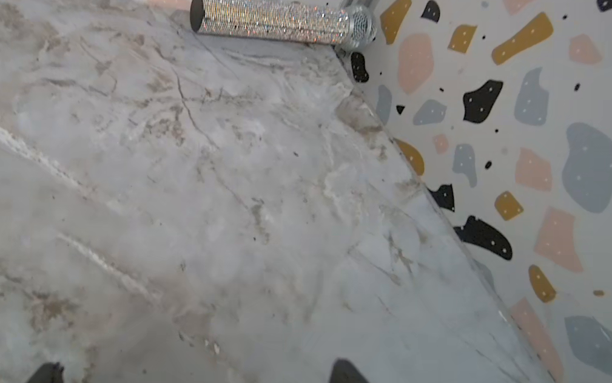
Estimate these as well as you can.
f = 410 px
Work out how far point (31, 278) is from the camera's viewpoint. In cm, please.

18.9 cm

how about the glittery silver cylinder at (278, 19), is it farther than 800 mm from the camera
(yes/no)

no

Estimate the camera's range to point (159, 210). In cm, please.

25.1 cm

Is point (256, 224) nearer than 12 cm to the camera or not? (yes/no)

no

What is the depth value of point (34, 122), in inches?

9.6 in

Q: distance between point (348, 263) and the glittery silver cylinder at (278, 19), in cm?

25.6 cm

